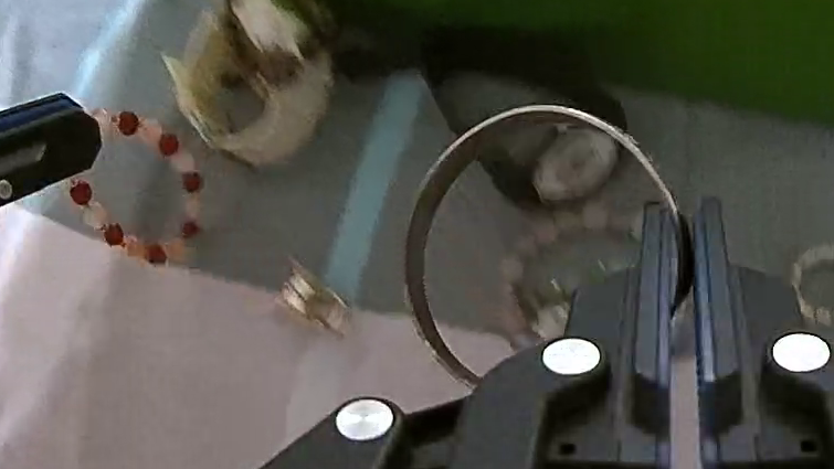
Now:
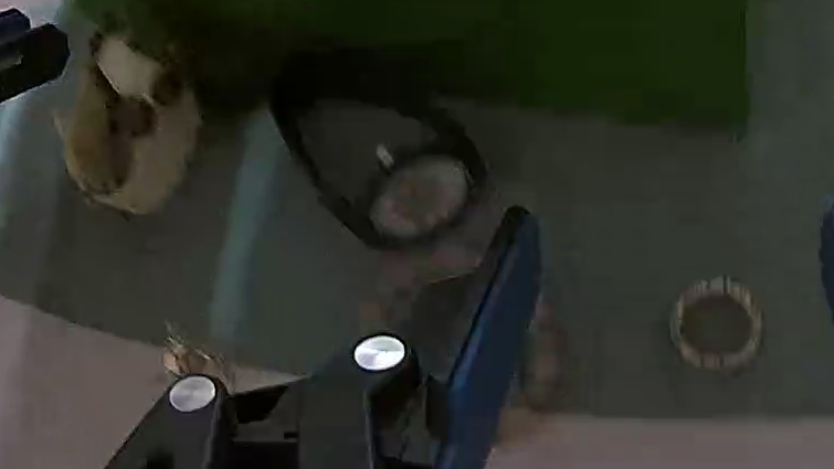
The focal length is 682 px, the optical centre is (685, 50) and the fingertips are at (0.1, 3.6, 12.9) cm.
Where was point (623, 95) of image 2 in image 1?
[753, 90]
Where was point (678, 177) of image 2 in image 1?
[796, 163]
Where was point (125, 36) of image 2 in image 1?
out of view
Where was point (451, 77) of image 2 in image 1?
[592, 61]
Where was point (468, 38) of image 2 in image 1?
[614, 26]
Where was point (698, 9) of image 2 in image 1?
out of view
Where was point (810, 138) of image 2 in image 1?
out of view
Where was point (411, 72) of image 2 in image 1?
[566, 54]
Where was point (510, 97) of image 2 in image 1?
[654, 85]
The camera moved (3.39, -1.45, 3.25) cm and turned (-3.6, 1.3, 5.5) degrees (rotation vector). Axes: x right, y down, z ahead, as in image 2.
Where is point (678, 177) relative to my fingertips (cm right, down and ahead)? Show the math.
In image 1: (796, 163)
Lens distortion: small
Corrected for the turn = (796, 163) rotated by (3.6, -1.3, -5.5) degrees = (788, 109)
Shift in x = 788 - 678 = 110 px
Pixels from centre = 788 - 685 = 103 px
Depth = (focal length * move right - pixels from centre * move ahead) / shift = (682 * 3.39 - 103 * 3.25) / 110 = (2311.98 - 334.75) / 110 = 1977.23 / 110 = 18.0 cm
Right of the camera = (x - centre x) * depth / focal length = (678 - 685) * 18.0 / 682 = -0.2 cm
Down from the camera = (y - centre y) * depth / focal length = (177 - 50) * 18.0 / 682 = 3.4 cm
From the fingertips = (right, down, depth) - fingertips = (-0.2, 3.4, 18.0) - (0.1, 3.6, 12.9) = (-0.3, -0.2, 5.1) cm
Would the fingertips close on that exact spot? no
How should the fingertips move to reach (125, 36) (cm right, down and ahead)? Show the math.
In image 1: out of view, so can't triangulate
Depth ~ 17.3 cm
Right of the camera ~ -19.0 cm
Down from the camera ~ -0.5 cm
From the fingertips = (right, down, depth) - fingertips = (-19.0, -0.5, 17.3) - (0.1, 3.6, 12.9) = (-19.1, -4.1, 4.4) cm
Would the fingertips close on that exact spot? no
